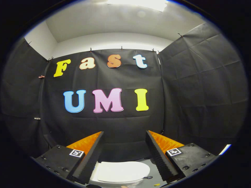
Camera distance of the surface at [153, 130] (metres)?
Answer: 0.914 metres.
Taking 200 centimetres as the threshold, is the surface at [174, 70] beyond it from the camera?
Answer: No.
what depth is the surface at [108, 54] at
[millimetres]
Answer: 1172 millimetres.
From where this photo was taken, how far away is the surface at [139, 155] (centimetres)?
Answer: 80.8 centimetres.
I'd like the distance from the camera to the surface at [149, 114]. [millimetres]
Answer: 956 millimetres.
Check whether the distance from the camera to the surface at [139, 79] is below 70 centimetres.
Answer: No.
